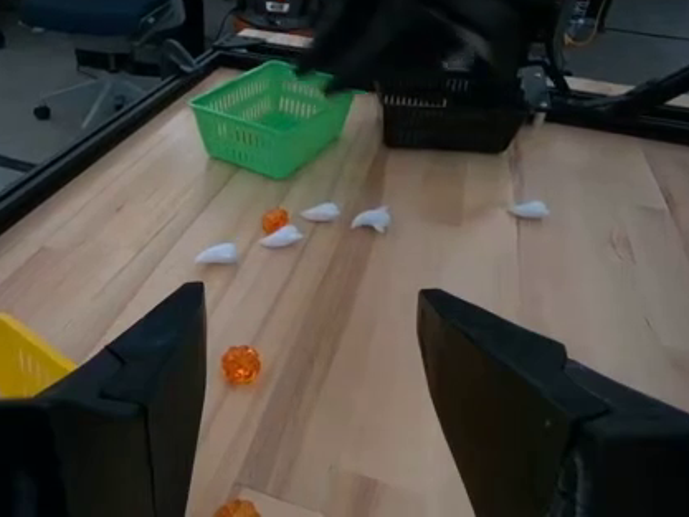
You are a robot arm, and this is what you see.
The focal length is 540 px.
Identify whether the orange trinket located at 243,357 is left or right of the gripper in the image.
Left, judging by the image.

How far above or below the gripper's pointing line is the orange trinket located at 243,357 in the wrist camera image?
That's 0.126m down, gripper frame.

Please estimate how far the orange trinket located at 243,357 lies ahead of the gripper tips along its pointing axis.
Looks like 0.174m.

